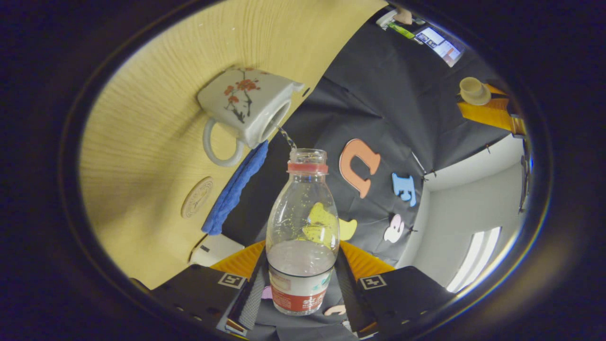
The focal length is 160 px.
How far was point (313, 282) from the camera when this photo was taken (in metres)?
0.089

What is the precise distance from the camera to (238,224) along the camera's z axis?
58.6 cm

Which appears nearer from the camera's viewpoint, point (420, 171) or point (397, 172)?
point (397, 172)

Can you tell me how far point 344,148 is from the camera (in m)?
0.843

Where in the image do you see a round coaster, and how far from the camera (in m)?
(197, 196), 0.205 m

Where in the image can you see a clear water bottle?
[303, 213]

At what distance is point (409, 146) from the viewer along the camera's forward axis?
3.550ft

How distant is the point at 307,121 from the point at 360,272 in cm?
80.7

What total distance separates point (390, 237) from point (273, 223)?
115.2 cm

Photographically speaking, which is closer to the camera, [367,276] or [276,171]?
[367,276]

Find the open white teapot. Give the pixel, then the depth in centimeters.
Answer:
(246,104), 8.1 centimeters

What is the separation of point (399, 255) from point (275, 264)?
4.553ft

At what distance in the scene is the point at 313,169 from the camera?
0.111 m

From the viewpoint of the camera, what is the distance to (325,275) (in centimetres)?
9.3

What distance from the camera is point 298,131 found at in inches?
29.52

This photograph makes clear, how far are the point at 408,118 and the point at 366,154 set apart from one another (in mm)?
437

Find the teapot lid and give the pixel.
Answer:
(471, 90)

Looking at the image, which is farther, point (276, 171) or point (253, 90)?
point (276, 171)

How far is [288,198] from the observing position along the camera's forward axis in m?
0.109

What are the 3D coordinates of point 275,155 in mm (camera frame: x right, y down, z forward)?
(-135, -98, 689)

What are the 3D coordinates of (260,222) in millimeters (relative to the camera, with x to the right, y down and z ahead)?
(-192, 239, 615)
